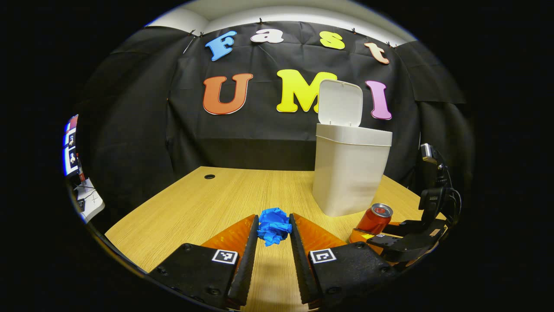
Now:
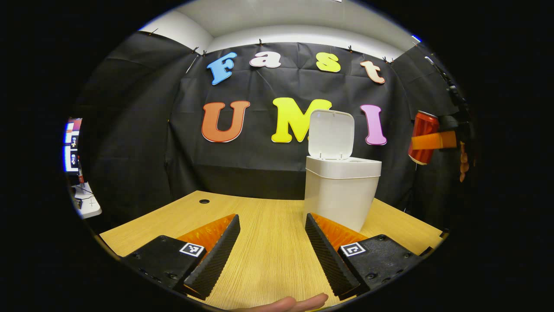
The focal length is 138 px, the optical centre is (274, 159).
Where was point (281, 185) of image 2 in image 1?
[288, 156]
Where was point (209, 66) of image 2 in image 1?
[208, 44]
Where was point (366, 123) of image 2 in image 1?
[372, 97]
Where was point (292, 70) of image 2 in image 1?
[295, 45]
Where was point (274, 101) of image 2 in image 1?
[278, 73]
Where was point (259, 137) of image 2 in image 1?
[264, 107]
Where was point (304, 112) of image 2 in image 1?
[309, 84]
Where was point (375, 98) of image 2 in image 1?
[379, 76]
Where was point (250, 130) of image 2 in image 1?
[254, 101]
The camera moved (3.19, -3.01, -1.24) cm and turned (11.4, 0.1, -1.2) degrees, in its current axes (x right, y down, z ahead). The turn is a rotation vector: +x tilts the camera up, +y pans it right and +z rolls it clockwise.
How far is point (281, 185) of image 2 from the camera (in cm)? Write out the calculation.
Same point in image 1: (288, 156)
Lens distortion: small
Corrected for the turn = (288, 156) rotated by (-11.4, -0.1, 1.2) degrees = (288, 184)
Shift in x = 288 - 281 = 7 px, too small to triangulate
Depth by eye ~ 71.1 cm
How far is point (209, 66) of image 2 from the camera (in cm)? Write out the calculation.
Same point in image 1: (208, 44)
Lens distortion: too large to triangulate
Depth by eye ~ 71.6 cm
